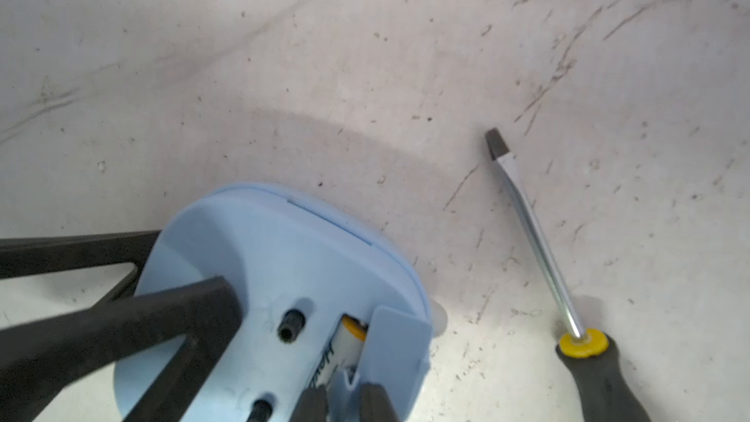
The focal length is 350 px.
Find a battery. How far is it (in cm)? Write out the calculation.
Position in the image: (340, 355)
Opposite edges: (329, 381), (357, 320)
Apparent size = sqrt((357 - 329)^2 + (381 - 320)^2) = 67 px
True size: about 1.9 cm
Depth = focal length * true size / apparent size = 350 * 1.9 / 67 = 9.9 cm
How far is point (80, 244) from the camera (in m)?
0.11
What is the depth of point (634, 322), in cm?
12.5
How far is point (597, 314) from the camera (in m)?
0.13
